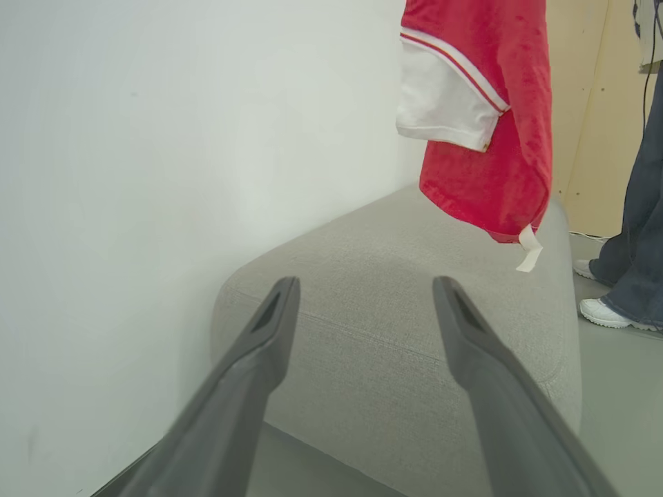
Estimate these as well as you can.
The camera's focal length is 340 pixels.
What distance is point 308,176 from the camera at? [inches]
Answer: 31.3 inches
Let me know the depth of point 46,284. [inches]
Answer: 17.2 inches
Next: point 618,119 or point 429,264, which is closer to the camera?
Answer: Point 429,264
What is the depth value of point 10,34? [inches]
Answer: 13.9 inches
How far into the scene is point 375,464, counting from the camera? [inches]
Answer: 17.4 inches
